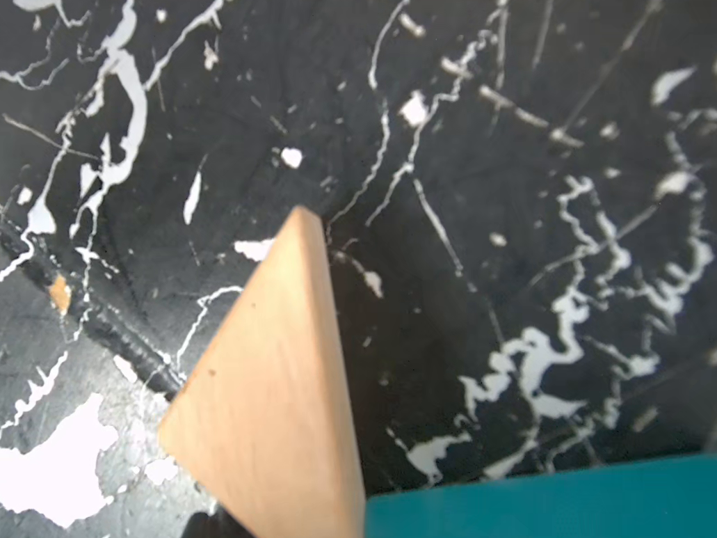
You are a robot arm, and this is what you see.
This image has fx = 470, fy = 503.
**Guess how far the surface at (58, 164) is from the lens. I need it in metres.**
0.096 metres.

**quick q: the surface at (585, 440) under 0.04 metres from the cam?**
No.

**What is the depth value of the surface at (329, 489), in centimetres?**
6.7 centimetres.

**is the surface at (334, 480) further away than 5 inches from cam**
No.

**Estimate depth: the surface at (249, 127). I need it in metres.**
0.095 metres.

